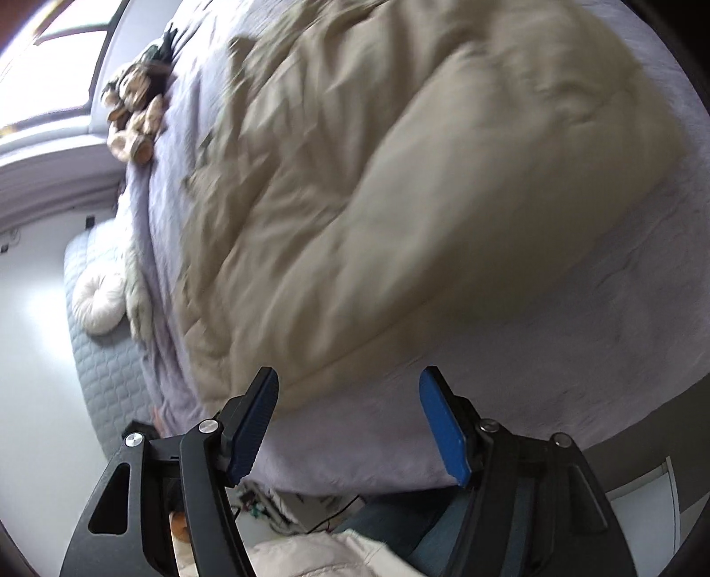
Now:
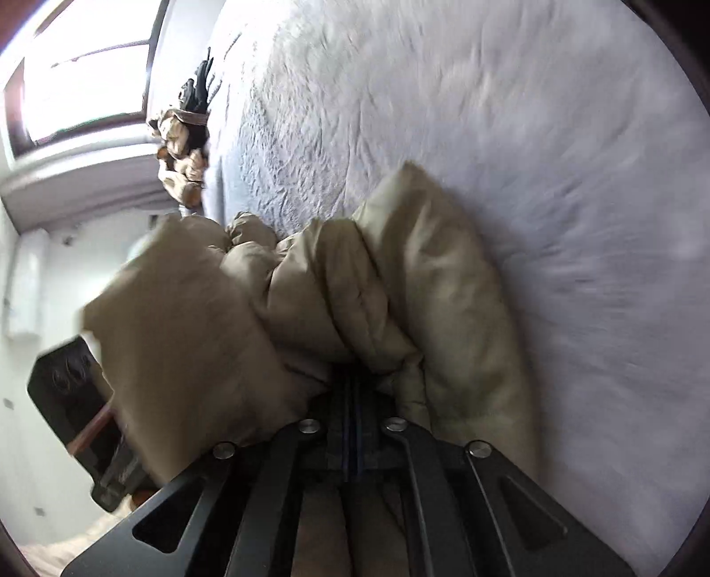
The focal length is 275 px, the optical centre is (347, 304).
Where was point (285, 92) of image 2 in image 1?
out of view
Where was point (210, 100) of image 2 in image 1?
[177, 52]
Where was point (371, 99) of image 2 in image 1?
out of view
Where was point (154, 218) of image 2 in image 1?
[91, 220]
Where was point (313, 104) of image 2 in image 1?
out of view
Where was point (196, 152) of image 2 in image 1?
[157, 99]
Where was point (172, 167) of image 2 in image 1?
[124, 127]
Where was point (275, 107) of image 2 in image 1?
out of view
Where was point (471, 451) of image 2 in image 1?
on the gripper
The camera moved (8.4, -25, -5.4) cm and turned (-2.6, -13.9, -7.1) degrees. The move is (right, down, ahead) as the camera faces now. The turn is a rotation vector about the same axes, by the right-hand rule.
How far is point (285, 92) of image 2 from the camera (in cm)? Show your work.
Match in image 1: out of view, so can't triangulate
Estimated depth ≈ 17.8 cm
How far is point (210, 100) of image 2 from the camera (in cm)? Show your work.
Match in image 1: (177, 52)
Lens distortion: too large to triangulate
Estimated depth ≈ 55.5 cm
